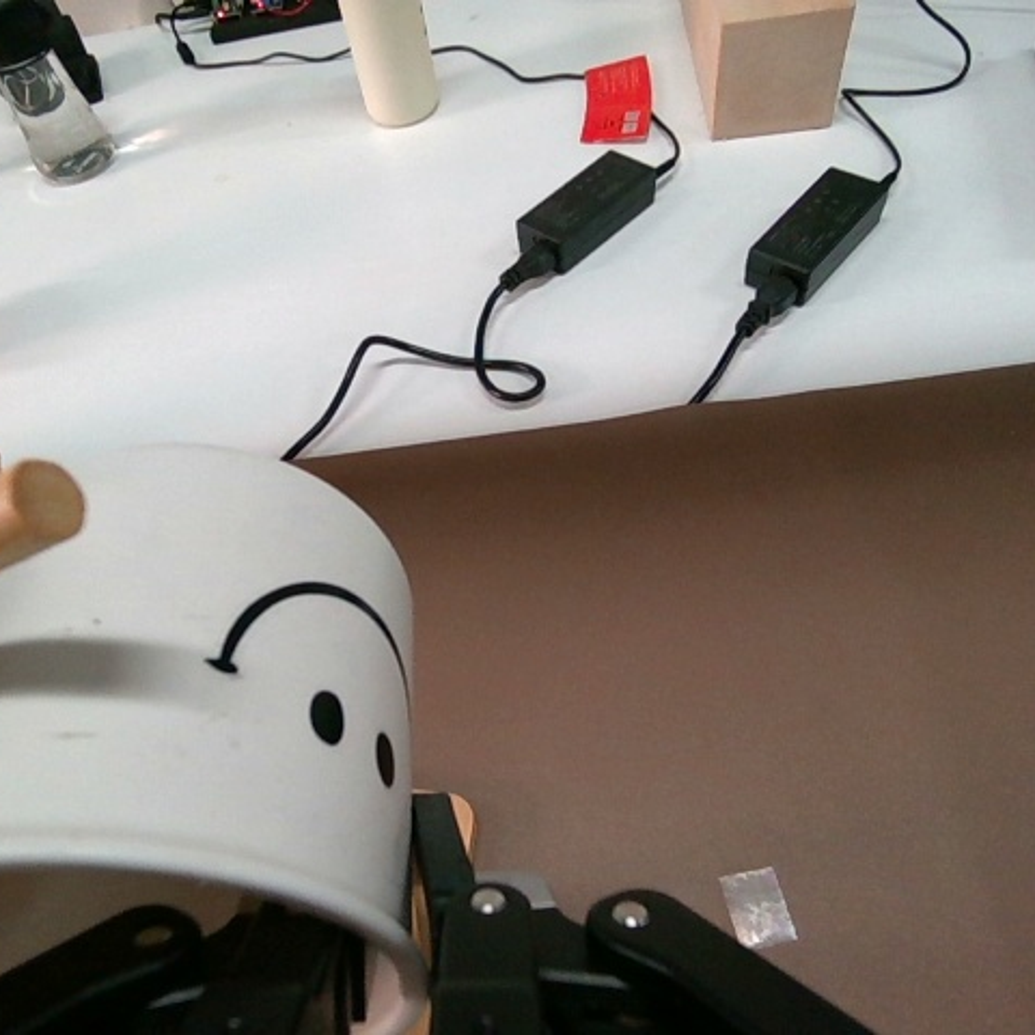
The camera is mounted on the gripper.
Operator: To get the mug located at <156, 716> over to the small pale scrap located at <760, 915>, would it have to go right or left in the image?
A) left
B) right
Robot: B) right
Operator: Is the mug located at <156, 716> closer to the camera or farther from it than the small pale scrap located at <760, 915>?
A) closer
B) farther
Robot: A) closer
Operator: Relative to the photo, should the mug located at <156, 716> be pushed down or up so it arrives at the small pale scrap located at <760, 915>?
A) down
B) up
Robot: A) down
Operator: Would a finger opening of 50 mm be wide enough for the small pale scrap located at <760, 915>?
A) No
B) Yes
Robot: B) Yes
